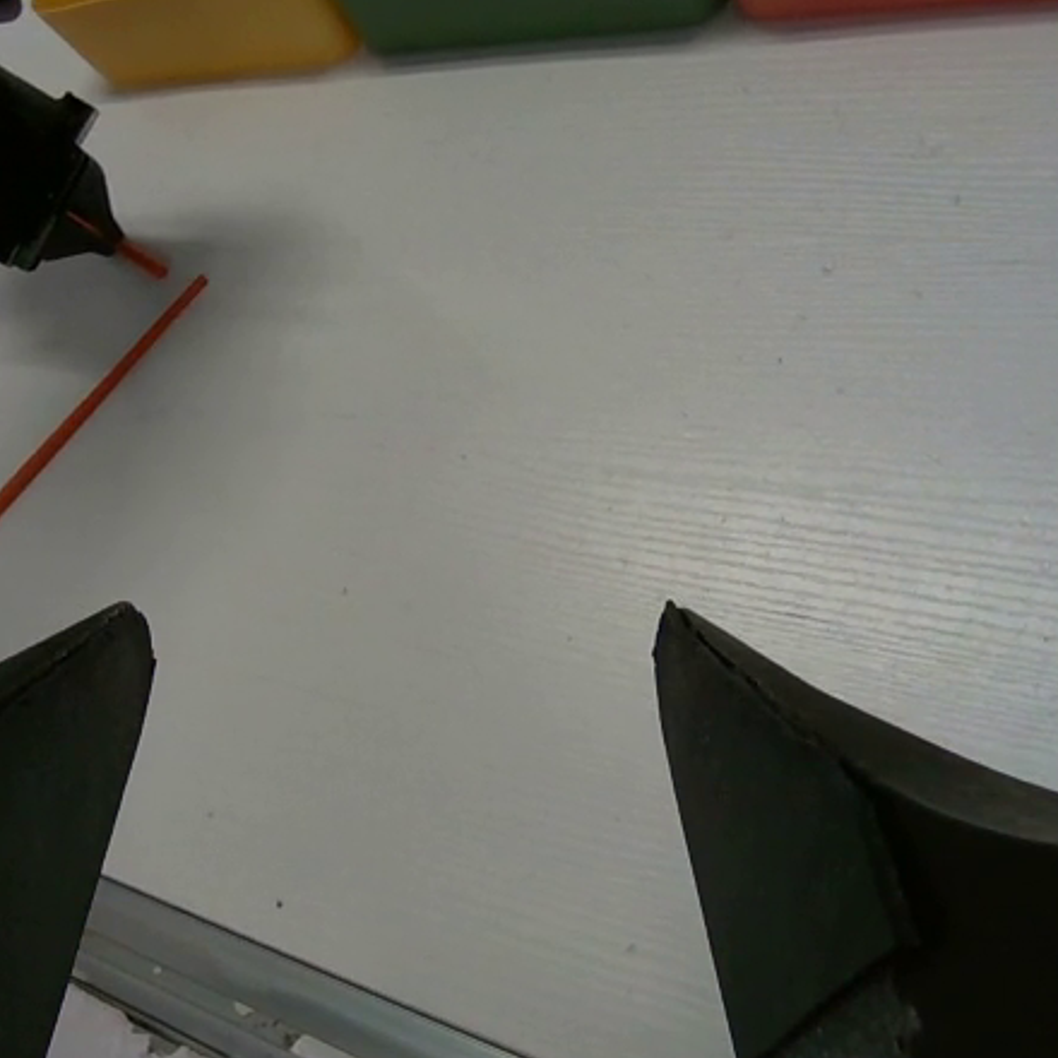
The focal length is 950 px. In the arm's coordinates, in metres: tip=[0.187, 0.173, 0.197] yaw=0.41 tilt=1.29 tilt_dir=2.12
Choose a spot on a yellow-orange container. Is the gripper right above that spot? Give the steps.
Yellow-orange container: at (159, 8)
Where the gripper would land: (656, 766)
Offset right in the image ≈ -0.211 m
Offset up in the image ≈ 0.375 m
Image right, in the arm's axes = (cos(yaw), sin(yaw)) = (cos(0.41), sin(0.41)) = (0.917, 0.399)
Image up, in the arm's axes = (-sin(yaw), cos(yaw)) = (-0.399, 0.917)
Move = offset right × image right + offset up × image up = -0.211 × (0.917, 0.399) + 0.375 × (-0.399, 0.917) = (-0.343, 0.260) m
New position = tip + move = (0.187, 0.173) + (-0.343, 0.260) = (-0.156, 0.433) m
Distance to move = √((-0.343)² + 0.260²) = 0.430 m
Lined up (within 0.02 m)? 0.430 ≥ 0.02, so no
